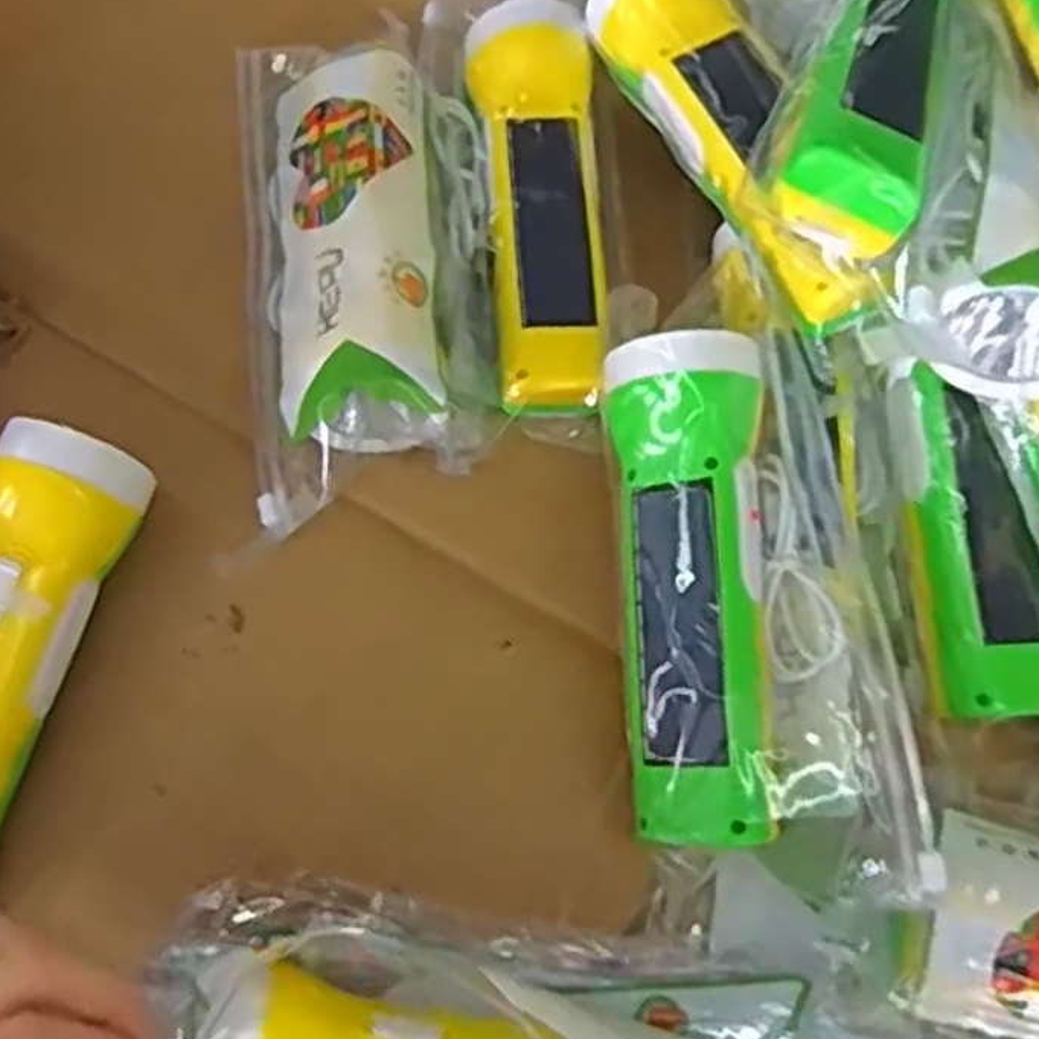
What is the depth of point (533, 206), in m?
0.426
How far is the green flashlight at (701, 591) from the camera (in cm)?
37.8
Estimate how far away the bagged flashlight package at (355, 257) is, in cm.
42.8
